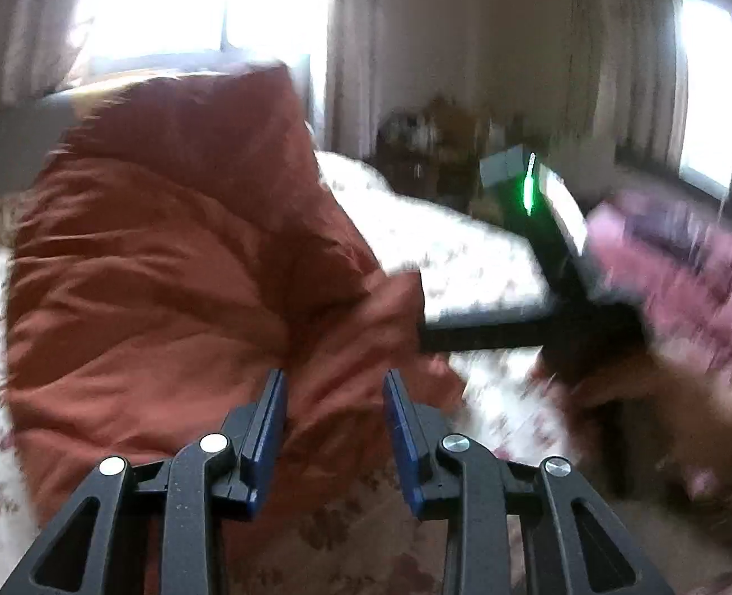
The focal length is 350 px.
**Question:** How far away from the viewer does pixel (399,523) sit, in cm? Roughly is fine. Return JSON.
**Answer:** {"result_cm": 17}

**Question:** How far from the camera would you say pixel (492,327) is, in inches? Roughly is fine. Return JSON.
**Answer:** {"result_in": 7}

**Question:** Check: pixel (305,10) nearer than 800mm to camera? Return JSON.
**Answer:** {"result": false}

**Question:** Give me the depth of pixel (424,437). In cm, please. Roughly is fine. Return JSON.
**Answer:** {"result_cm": 8}

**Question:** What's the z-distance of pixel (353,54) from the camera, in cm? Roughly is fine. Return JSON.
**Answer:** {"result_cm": 130}

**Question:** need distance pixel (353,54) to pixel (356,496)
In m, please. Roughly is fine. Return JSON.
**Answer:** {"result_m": 1.67}

